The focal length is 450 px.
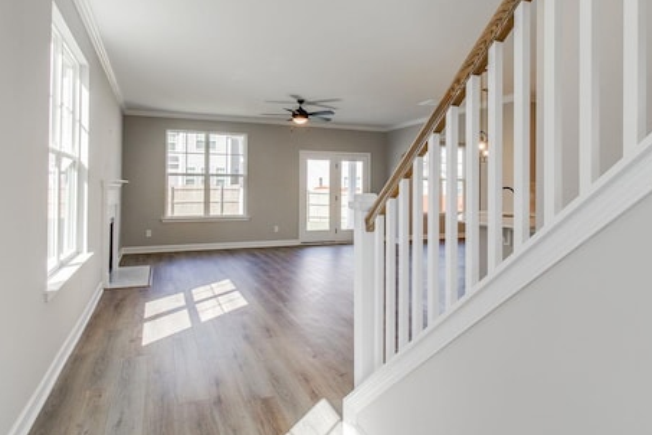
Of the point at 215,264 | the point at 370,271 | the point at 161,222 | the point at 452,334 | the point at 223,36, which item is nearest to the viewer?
the point at 452,334

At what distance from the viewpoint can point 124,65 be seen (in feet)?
17.4

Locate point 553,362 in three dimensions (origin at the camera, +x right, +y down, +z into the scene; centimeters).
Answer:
(53, 33, 101)

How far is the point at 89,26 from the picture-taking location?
154 inches

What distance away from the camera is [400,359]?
5.63ft

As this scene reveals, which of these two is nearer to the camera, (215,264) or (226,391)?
(226,391)

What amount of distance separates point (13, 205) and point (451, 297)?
6.38 ft

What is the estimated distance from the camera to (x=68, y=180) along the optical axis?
3.61 m

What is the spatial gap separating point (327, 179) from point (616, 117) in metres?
8.11

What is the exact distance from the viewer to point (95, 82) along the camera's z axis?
449 centimetres

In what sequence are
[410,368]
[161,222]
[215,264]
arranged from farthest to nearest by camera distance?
[161,222], [215,264], [410,368]

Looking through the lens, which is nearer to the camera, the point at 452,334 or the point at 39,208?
the point at 452,334

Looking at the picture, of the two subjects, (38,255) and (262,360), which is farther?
(262,360)

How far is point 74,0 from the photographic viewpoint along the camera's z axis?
332cm

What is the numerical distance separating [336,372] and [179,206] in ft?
21.2

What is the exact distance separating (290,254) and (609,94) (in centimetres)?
671

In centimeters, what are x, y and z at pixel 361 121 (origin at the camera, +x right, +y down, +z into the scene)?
(76, -198, 920)

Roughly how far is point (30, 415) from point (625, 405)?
104 inches

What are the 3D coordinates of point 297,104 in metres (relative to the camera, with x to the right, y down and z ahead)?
(-0.45, -1.84, 7.30)

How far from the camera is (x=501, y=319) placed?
118 centimetres

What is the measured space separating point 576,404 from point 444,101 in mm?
932

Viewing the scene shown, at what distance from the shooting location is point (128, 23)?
13.1 feet

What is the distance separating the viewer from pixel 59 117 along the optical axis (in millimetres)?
3179
